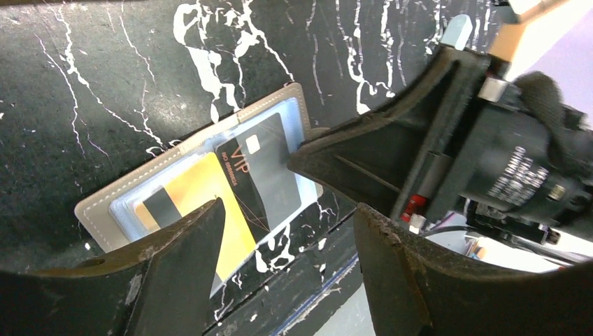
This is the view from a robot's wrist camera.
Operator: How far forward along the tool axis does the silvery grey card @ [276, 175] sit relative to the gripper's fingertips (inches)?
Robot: ~2.2 inches
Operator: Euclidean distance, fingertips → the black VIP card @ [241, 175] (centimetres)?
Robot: ~6.0 centimetres
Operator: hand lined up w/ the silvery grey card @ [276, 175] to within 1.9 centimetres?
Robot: No
